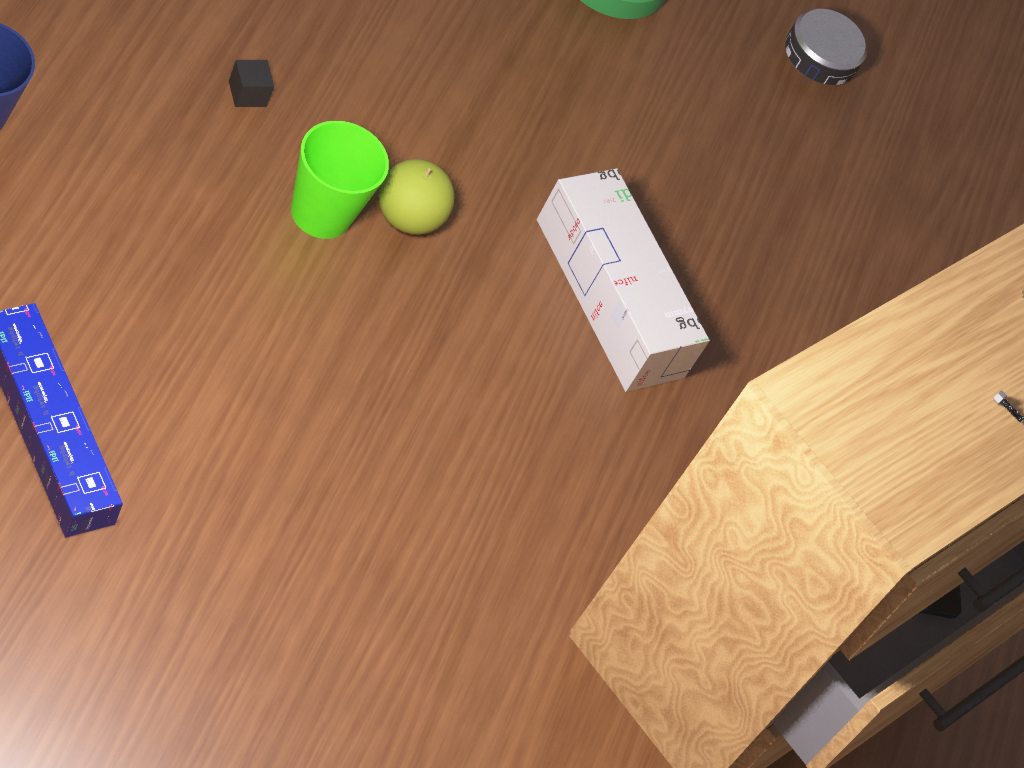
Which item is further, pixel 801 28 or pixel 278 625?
pixel 801 28

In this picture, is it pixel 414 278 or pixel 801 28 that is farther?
pixel 801 28

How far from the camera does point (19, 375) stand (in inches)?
85.12

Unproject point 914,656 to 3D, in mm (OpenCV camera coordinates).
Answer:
(345, 234, 2162)

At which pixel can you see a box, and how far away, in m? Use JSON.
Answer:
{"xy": [622, 279], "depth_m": 2.393}

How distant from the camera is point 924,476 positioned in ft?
6.293

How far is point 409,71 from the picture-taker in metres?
2.543

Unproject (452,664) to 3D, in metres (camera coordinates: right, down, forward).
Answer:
(-0.052, 0.243, 2.186)

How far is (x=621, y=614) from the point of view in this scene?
2.163 meters

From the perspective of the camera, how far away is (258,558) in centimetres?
218.3

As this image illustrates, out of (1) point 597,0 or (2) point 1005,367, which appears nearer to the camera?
(2) point 1005,367

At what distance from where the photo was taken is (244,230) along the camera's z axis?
93.29 inches

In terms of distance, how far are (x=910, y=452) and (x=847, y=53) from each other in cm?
88.2

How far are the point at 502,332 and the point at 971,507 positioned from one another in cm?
61.9

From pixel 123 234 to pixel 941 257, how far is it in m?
0.866

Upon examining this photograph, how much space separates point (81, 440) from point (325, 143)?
404 millimetres

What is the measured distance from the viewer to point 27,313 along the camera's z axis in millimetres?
2199

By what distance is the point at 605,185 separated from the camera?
96.47 inches

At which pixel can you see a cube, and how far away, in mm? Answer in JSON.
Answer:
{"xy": [251, 83], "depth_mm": 2427}
